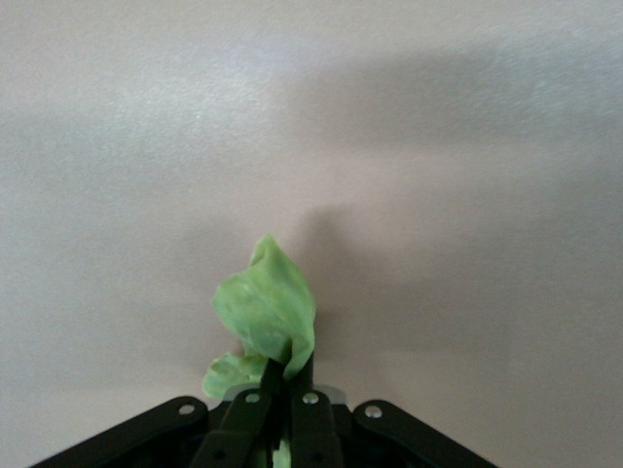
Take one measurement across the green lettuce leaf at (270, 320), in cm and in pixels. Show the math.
Actual size ≈ 3.4 cm
Edge pixels: (217, 314), (313, 325)
Size in pixels = sqrt((313 - 217)^2 + (325 - 314)^2) = 97 px
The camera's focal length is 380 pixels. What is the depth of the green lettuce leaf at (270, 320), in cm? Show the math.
Distance = focal length * actual size / size in pixels = 380 * 3.4 / 97 = 13.3 cm
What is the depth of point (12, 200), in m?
0.171
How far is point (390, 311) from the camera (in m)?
0.173
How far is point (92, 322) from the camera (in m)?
0.190
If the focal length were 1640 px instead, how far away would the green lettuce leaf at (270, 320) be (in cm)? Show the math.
Distance = focal length * actual size / size in pixels = 1640 * 3.4 / 97 = 57.5 cm
